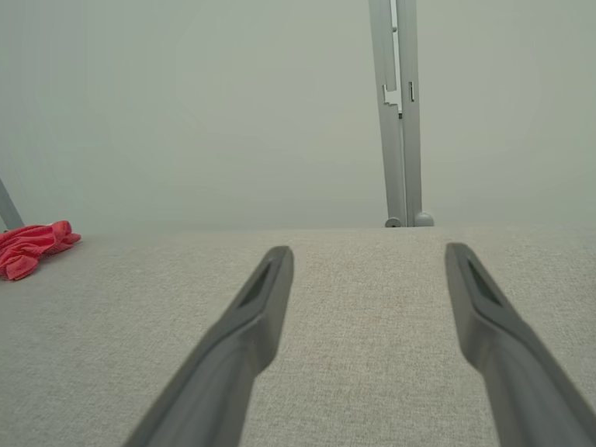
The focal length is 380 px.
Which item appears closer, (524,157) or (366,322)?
(366,322)

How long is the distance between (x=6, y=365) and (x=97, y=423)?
0.14 metres

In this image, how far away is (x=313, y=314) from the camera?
0.33 meters

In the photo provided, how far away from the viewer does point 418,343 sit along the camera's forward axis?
0.27 m

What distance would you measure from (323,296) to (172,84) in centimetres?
62.1

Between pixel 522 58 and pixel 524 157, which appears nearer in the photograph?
pixel 522 58

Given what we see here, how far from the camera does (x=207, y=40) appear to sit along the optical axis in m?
0.73

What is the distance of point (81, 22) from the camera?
793 mm

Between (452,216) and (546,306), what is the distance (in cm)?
48.6

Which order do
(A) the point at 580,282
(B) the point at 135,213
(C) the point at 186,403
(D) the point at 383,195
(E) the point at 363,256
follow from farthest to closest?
(B) the point at 135,213, (D) the point at 383,195, (E) the point at 363,256, (A) the point at 580,282, (C) the point at 186,403

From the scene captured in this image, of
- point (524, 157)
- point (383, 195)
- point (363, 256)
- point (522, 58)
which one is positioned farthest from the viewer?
point (383, 195)

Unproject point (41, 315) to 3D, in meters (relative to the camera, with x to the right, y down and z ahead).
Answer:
(-0.256, 0.093, 0.418)

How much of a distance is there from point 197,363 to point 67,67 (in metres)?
0.96

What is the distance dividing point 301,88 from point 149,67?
308 mm

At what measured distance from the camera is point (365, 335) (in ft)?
0.96

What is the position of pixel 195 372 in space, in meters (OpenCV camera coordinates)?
(-0.018, 0.027, 0.072)

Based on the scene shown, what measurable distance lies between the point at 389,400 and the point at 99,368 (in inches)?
9.09

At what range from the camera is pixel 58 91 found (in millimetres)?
878

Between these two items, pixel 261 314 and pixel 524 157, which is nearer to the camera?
pixel 261 314

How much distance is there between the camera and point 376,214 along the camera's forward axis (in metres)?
0.79

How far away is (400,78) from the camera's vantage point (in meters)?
0.67

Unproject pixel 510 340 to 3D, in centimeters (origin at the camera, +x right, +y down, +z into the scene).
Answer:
(4.3, 2.4, 7.2)

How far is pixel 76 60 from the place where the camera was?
833 millimetres
